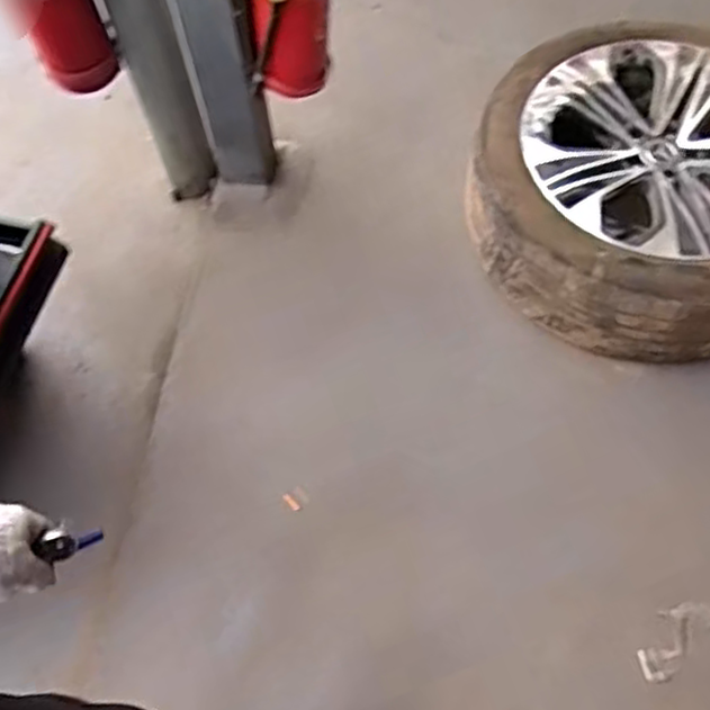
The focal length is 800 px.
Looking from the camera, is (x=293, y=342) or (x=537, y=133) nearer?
(x=537, y=133)

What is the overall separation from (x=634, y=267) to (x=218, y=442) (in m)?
0.778

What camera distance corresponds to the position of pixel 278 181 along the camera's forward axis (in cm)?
164.9

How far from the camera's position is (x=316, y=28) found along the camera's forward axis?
1245 mm

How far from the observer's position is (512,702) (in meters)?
1.249

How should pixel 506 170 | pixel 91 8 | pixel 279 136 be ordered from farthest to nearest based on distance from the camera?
pixel 279 136
pixel 506 170
pixel 91 8

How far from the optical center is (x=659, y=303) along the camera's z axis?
129.4 centimetres

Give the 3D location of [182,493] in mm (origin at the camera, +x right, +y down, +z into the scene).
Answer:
(-301, 240, 1409)

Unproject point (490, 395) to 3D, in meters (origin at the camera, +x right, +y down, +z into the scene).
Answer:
(0.260, 0.076, 1.552)

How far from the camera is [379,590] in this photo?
4.220ft

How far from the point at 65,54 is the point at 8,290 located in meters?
0.509

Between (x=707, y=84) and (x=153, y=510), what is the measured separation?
1.266m

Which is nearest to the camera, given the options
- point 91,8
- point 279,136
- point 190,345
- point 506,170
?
point 91,8

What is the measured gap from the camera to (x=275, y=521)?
4.500ft

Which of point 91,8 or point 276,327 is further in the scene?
point 276,327

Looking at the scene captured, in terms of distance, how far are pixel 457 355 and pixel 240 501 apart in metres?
0.498

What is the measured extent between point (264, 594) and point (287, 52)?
34.42 inches

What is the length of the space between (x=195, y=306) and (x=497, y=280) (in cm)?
59.6

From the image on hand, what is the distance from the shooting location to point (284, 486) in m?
1.408

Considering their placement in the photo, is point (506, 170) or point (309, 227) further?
point (309, 227)

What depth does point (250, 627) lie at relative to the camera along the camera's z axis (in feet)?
4.192

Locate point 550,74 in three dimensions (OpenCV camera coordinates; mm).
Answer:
(363, -521, 1469)

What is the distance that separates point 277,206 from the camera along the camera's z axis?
5.397 feet
